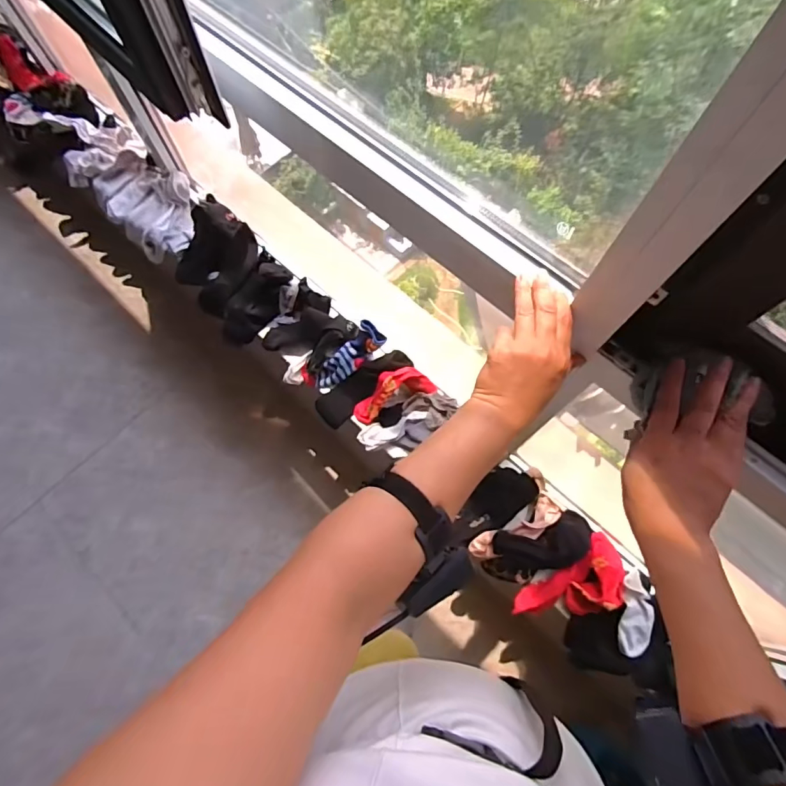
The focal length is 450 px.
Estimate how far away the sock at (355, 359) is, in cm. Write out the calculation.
Edges: (377, 328), (317, 388)
Real size ~ 18.7 cm
Apparent size = sqrt((377 - 317)**2 + (388 - 328)**2) = 85 px
Depth = focal length * real size / apparent size = 450 * 18.7 / 85 = 99.0 cm
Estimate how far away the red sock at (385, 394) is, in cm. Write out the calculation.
Edges: (352, 414), (428, 378)
Real size ~ 18.0 cm
Apparent size = sqrt((428 - 352)**2 + (414 - 378)**2) = 84 px
Depth = focal length * real size / apparent size = 450 * 18.0 / 84 = 96.4 cm
